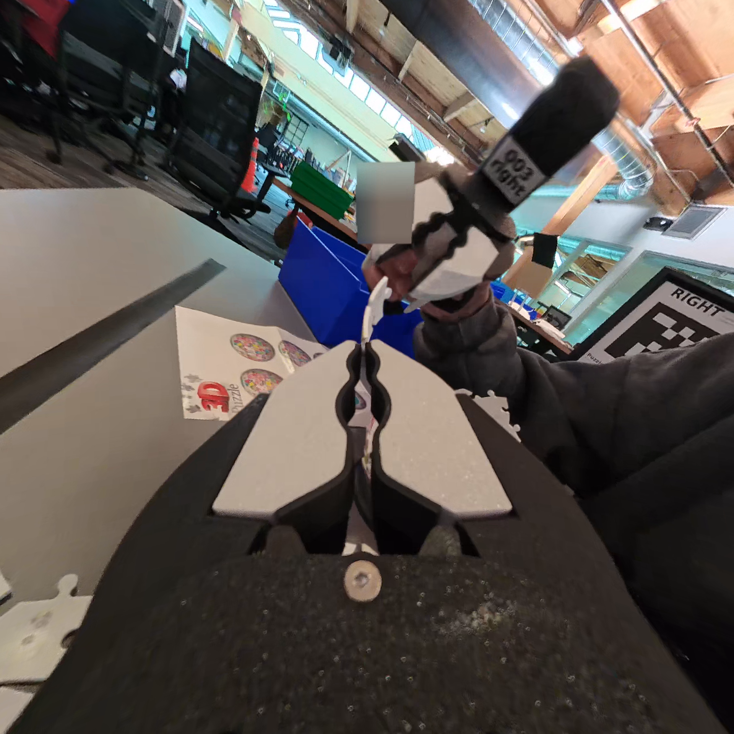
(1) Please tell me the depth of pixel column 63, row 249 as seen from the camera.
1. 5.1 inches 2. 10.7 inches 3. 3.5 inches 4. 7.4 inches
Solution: 2.
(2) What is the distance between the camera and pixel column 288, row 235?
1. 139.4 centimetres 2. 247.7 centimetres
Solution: 2.
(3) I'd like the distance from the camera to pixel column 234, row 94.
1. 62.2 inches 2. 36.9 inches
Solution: 1.
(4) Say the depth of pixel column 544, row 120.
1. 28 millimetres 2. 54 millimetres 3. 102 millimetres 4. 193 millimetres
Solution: 4.
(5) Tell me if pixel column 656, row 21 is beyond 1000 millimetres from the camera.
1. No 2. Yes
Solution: 2.
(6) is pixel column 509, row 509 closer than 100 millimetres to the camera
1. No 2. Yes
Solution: 2.
